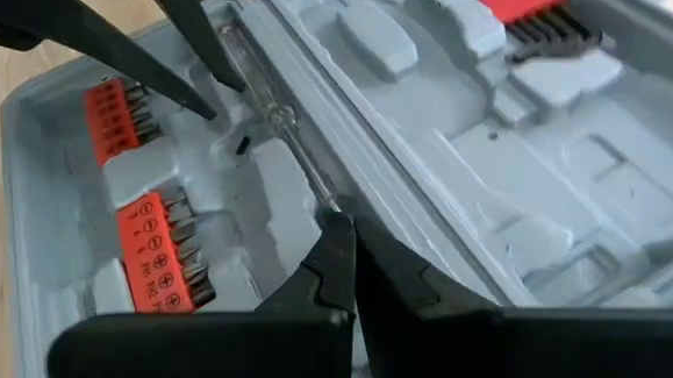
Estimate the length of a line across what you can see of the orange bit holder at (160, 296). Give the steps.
Actual size ≈ 1.8 cm
Edge pixels: (126, 265), (176, 250)
Apparent size = √((176 - 126)² + (265 - 250)²) = 52 px
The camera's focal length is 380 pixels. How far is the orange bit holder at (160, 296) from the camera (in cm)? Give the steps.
Distance from the camera = focal length × actual size / apparent size = 380 × 1.8 / 52 = 13.2 cm
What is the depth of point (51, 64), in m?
0.219
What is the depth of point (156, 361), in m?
0.035
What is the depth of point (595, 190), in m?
0.139
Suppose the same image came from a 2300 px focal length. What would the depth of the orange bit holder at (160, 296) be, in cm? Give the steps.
Distance from the camera = focal length × actual size / apparent size = 2300 × 1.8 / 52 = 79.6 cm
